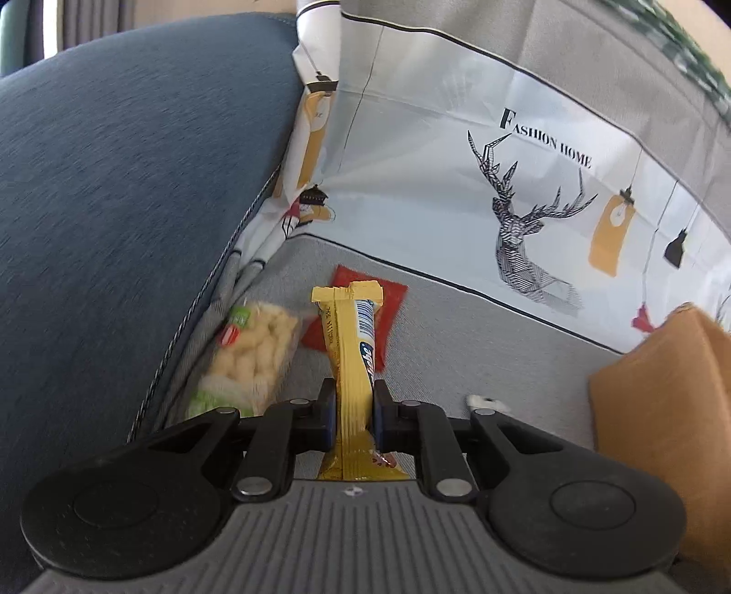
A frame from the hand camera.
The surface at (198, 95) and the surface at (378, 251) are 7.8 inches apart.
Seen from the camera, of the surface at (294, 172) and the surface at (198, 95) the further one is the surface at (294, 172).
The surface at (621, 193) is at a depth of 13.1 inches.
